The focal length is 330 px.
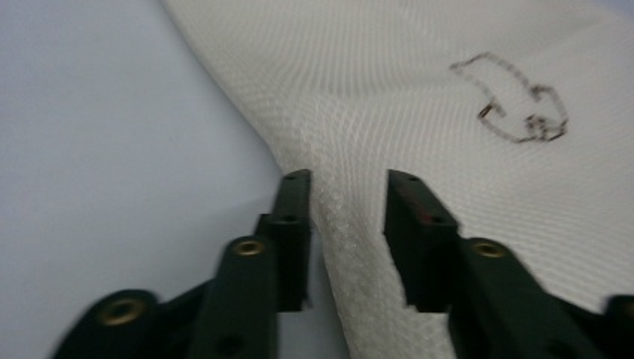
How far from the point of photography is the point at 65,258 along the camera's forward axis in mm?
110

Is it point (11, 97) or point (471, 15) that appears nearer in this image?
point (11, 97)

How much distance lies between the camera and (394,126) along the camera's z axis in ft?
0.520

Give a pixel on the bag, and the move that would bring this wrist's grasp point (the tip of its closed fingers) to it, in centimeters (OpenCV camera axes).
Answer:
(450,77), offset (6.8, -6.7, 7.4)

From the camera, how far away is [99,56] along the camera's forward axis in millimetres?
163

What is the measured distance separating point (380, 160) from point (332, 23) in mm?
114

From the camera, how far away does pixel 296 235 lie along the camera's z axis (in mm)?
75

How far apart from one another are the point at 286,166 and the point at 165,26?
0.125m

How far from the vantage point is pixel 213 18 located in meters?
0.191

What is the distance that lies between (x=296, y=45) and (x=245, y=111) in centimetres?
6.5

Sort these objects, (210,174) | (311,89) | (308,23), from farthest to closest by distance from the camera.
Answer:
(308,23) → (311,89) → (210,174)

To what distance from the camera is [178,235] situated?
0.120 meters

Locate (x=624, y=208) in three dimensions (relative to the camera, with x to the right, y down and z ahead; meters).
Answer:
(0.145, 0.014, 0.152)

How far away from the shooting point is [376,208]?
0.119 meters

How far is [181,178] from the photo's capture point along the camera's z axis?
13.2 centimetres

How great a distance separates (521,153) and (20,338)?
213mm

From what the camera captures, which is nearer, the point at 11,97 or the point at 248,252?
the point at 248,252

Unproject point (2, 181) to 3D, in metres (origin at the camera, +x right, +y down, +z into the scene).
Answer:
(-0.119, 0.001, 0.122)
